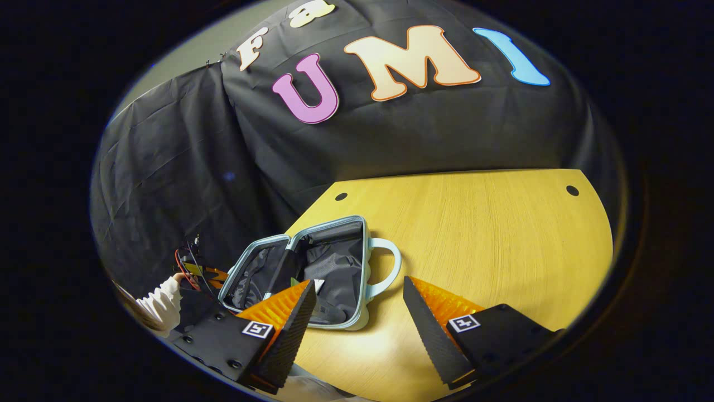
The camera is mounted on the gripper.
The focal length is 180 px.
> Please tell me the depth of the yellow table at pixel column 474, row 234 as seen from the camera. In mm, please.
The depth of the yellow table at pixel column 474, row 234 is 363 millimeters.
> Give me the depth of point column 492, row 224. In mm, please.
Point column 492, row 224 has a depth from the camera of 359 millimeters.
> Answer this for the image: point column 222, row 121 closer to the camera than point column 380, row 122? True or false?
False
> Is point column 337, row 216 more distant from the camera than 320 millimeters? True or false?
True
> Nearer to camera: point column 391, row 247, or point column 222, row 191?
Between point column 222, row 191 and point column 391, row 247, the nearer to the camera turns out to be point column 391, row 247.
> Depth to point column 345, row 307, please. In mm, please.
Point column 345, row 307 sits 311 millimeters from the camera.
